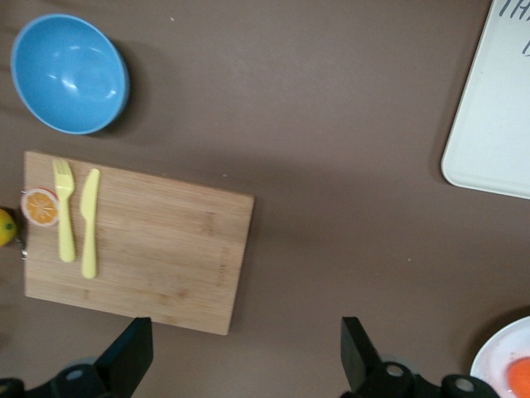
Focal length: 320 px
Operator: With respect to the gripper, is the cutting board at column 171, row 235 located on the left or on the right?
Robot: Left.
Operator: How far forward must the end effector still travel before its fingertips draw even with the yellow knife at column 89, row 267?
Robot: ~32.2 cm.
Operator: Exercise: find the lateral displacement from the fingertips to the yellow knife at column 89, row 267.
Robot: Left 26.6 cm.
Operator: Is the orange at column 39, row 205 less than 110 cm from the gripper's fingertips? (Y/N)
Robot: Y.
Operator: Quick check: fingertips to the cutting board at column 171, row 235, along the approach axis, how far?
Robot: ~31.3 cm.
